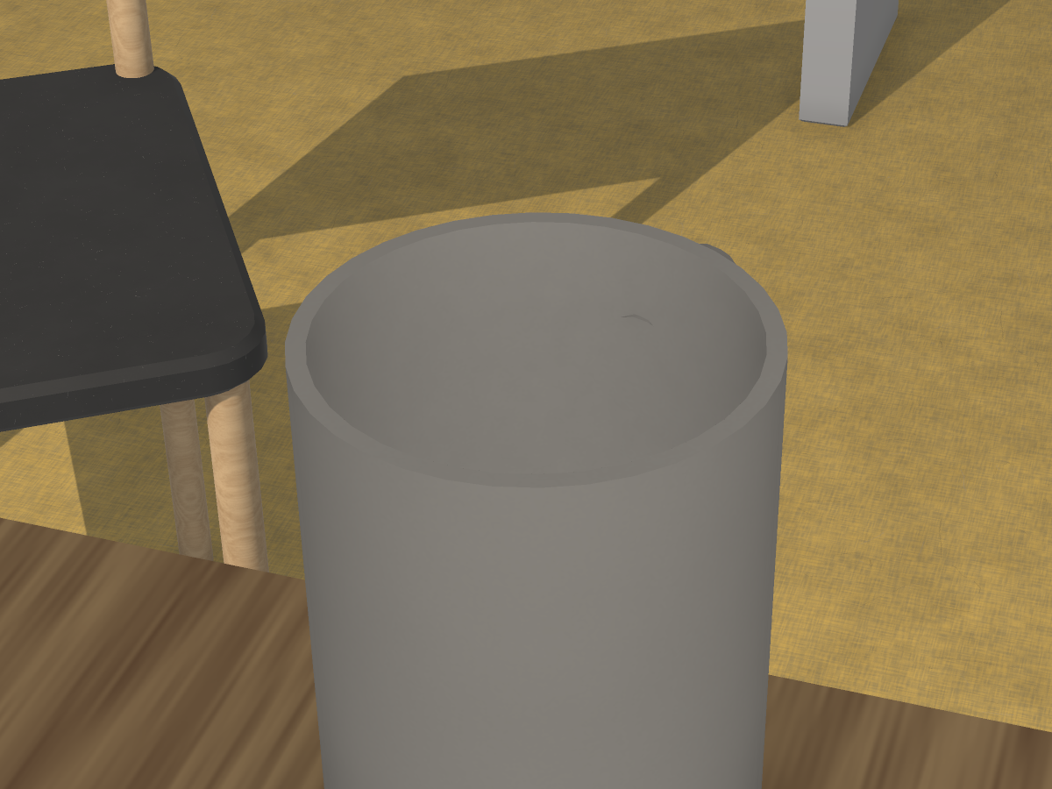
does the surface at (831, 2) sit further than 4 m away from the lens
No
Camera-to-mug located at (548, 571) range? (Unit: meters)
0.30
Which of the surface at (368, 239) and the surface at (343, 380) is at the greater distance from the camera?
surface at (368, 239)
